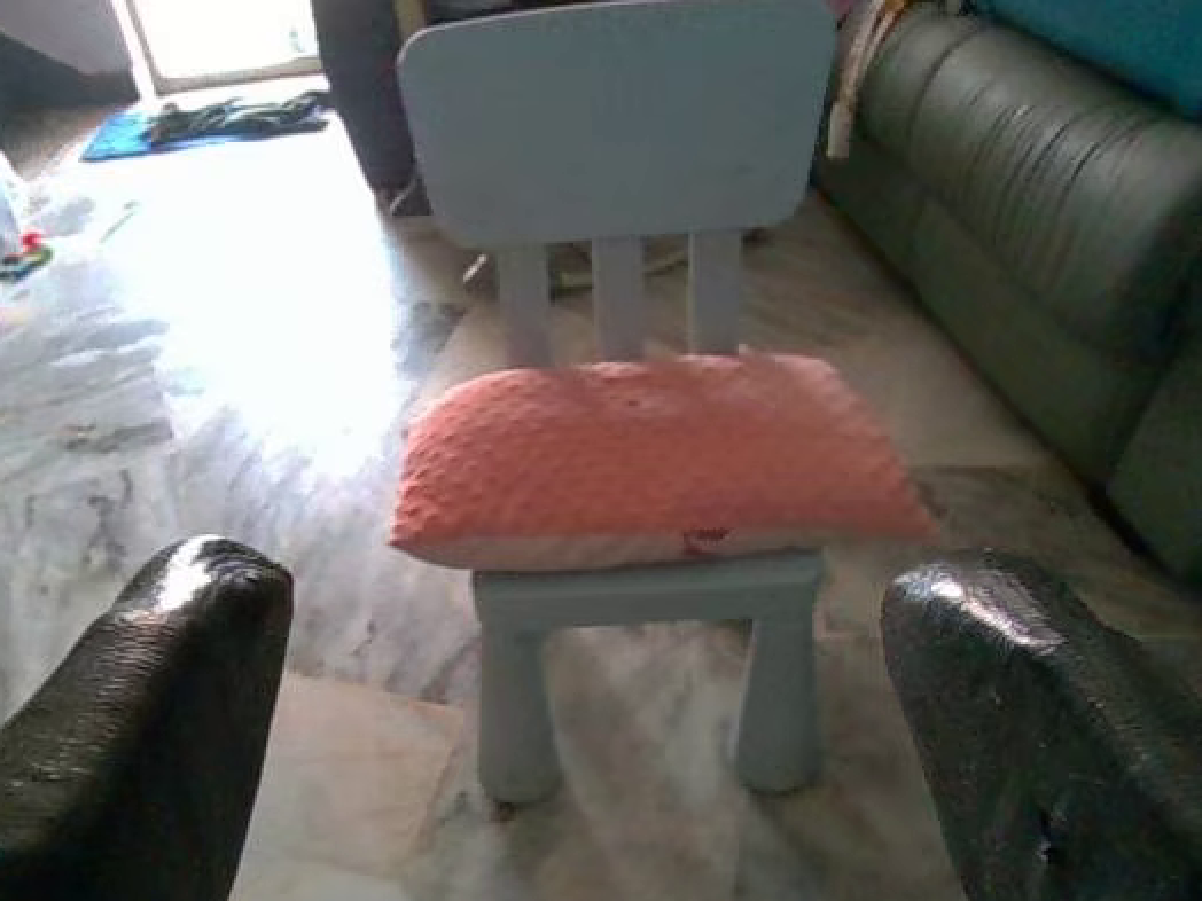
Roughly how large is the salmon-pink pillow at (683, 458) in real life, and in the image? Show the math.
Actual span ≈ 40.5 cm
Opposite edges: (402, 480), (889, 443)
Apparent span = √((889 - 402)² + (480 - 443)²) = 488 px
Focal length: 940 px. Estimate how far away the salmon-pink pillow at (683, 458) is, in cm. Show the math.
Depth = focal length · actual span / apparent span = 940 · 40.5 / 488 = 78.0 cm
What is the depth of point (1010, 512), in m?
1.202
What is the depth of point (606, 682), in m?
1.048
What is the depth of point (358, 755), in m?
1.003
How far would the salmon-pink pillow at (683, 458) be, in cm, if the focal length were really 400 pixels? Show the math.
Depth = focal length · actual span / apparent span = 400 · 40.5 / 488 = 33.2 cm
